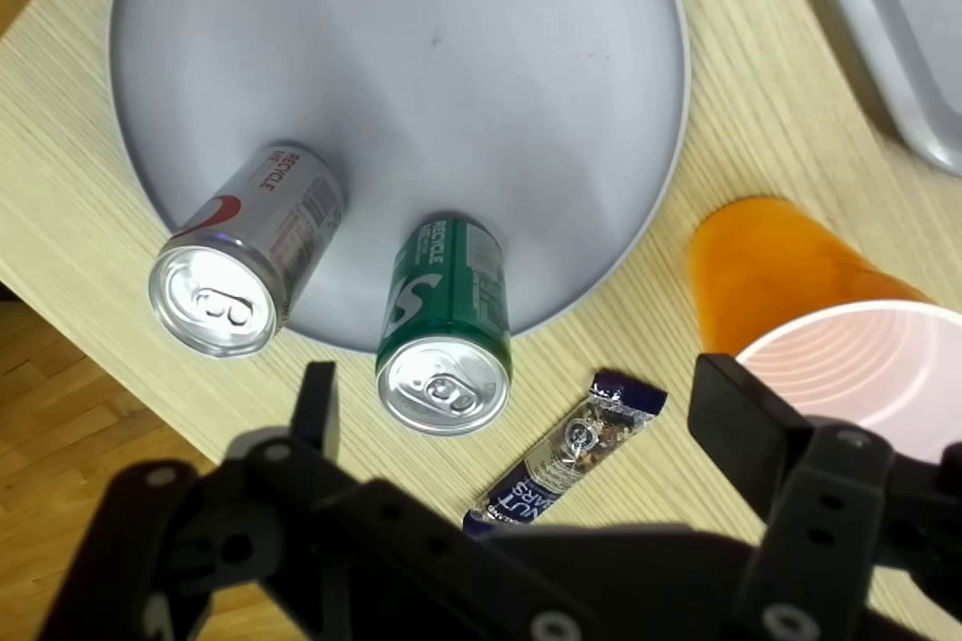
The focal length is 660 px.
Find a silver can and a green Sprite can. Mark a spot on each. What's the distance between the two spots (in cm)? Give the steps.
Silver can: pixel (260, 245), depth ≈ 25.4 cm
Green Sprite can: pixel (447, 317), depth ≈ 25.9 cm
Offset across the image ≈ 7.8 cm
Depth offset = 25.9 − 25.4 = 0.5 cm
Total distance = √(offset across the image² + depth offset²) = √(7.8² + 0.5²) = 7.8 cm
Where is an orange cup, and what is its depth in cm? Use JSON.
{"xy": [782, 263], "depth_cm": 25.6}
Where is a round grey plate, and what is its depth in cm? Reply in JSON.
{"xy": [512, 101], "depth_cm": 30.0}
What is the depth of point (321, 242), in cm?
30.0
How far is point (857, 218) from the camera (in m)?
0.309
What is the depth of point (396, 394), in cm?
27.2
